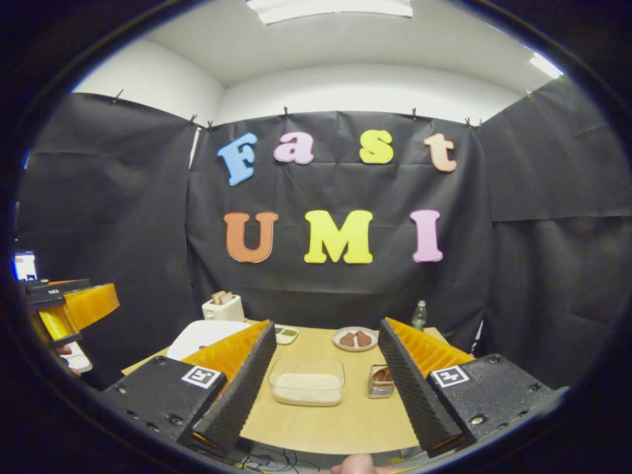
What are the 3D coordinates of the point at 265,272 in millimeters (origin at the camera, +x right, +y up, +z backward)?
(-277, -222, -1121)

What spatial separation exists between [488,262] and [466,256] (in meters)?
0.178

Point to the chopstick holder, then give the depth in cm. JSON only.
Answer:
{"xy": [381, 386], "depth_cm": 41.4}

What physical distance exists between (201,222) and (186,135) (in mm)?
664

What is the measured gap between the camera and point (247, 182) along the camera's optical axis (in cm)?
113.6

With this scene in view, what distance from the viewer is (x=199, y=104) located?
110.0 centimetres

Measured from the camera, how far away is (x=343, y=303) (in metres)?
1.047

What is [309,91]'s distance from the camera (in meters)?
1.320

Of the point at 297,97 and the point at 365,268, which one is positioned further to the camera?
the point at 297,97

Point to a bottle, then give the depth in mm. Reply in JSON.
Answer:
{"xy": [419, 315], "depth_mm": 729}

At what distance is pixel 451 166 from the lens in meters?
1.064

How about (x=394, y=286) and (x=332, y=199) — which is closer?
(x=394, y=286)

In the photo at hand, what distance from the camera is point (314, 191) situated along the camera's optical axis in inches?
45.49

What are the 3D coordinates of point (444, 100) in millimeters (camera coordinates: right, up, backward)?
(1075, 1348, -1178)

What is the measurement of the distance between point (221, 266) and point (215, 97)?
159.8 centimetres

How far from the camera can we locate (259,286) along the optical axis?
3.644ft

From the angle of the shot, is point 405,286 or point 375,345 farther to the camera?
point 405,286

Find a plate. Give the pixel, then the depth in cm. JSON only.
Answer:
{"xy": [355, 338], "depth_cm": 82.3}

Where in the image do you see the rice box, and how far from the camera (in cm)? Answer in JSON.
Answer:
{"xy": [307, 382], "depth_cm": 51.5}

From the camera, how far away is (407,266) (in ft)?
3.356

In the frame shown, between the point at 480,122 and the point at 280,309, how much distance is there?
2.206m
